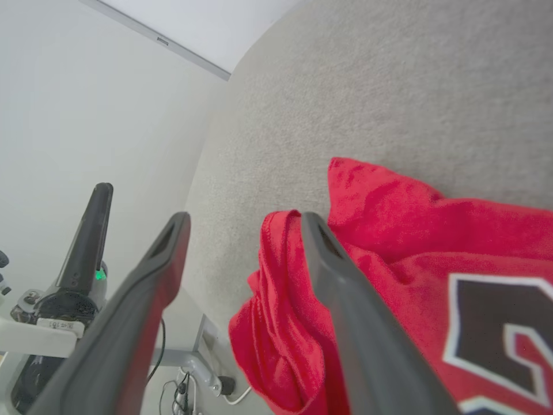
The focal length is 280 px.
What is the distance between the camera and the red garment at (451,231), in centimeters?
About 14.1cm from the camera.

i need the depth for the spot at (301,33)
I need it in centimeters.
It's roughly 34.8cm from the lens.

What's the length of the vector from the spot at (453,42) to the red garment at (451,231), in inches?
It's about 4.7in.

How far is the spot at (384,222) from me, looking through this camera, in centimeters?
Depth: 16.4cm.

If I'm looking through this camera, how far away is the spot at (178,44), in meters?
About 0.804m.

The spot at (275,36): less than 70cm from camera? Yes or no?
Yes.

